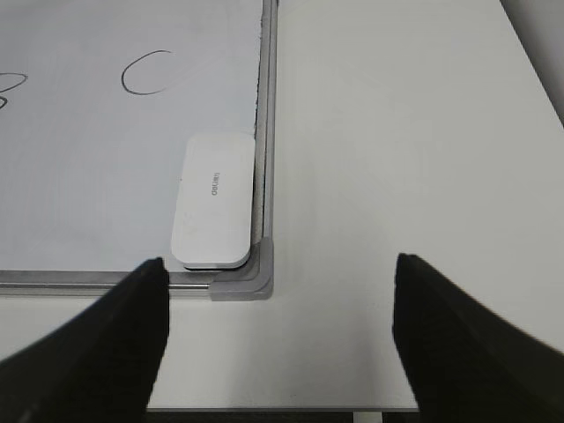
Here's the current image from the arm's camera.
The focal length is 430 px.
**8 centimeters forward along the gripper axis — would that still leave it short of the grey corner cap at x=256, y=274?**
yes

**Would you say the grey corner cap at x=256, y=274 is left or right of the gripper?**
left

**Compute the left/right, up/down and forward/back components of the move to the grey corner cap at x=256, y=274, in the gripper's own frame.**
left 1.5 centimeters, down 11.6 centimeters and forward 17.4 centimeters

